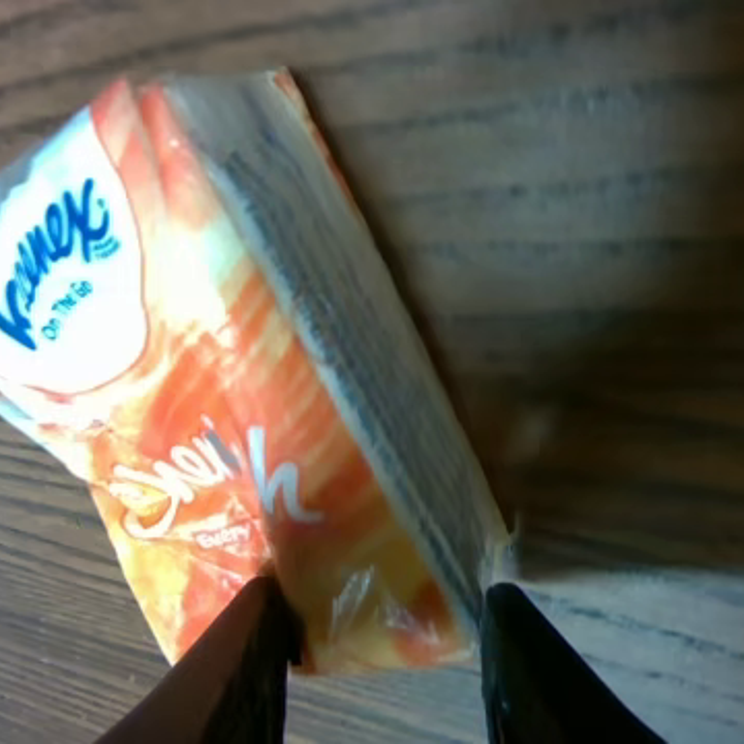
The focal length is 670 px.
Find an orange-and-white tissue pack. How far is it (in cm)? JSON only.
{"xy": [191, 393], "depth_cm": 8.5}
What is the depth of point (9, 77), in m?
0.10
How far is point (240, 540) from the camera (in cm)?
9.2
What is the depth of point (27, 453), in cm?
13.6
